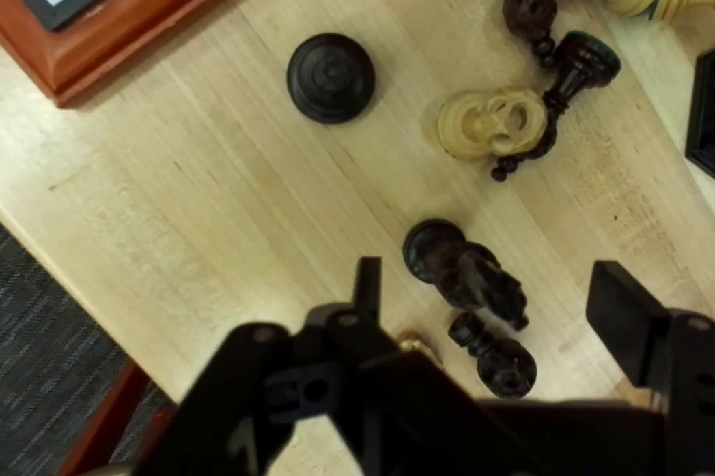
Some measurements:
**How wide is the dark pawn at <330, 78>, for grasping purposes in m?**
0.036 meters

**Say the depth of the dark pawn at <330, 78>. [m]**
0.201 meters

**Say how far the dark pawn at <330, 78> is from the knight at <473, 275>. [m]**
0.102 meters

